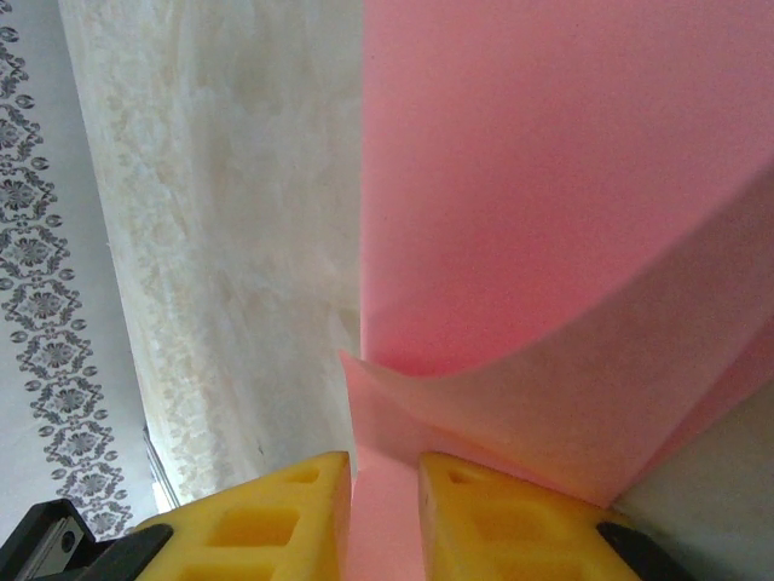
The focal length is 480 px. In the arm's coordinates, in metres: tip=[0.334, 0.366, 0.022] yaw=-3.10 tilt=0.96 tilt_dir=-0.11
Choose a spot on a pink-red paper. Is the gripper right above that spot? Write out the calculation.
Pink-red paper: at (569, 226)
Spot straight below the gripper: (414, 463)
Offset right in the image ≈ 0.025 m
Offset up in the image ≈ 0.052 m
Image right, in the arm's axes = (cos(yaw), sin(yaw)) = (cos(-3.10), sin(-3.10)) = (-0.999, -0.042)
Image up, in the arm's axes = (-sin(yaw), cos(yaw)) = (0.042, -0.999)
Move = offset right · image right + offset up · image up = 0.025 · (-0.999, -0.042) + 0.052 · (0.042, -0.999) = (-0.023, -0.053) m
New position = tip + move = (0.334, 0.366) + (-0.023, -0.053) = (0.311, 0.313) m
Distance to move = √((-0.023)² + (-0.053)²) = 0.058 m
Lined up (within 0.02 m)? 0.058 ≥ 0.02, so no
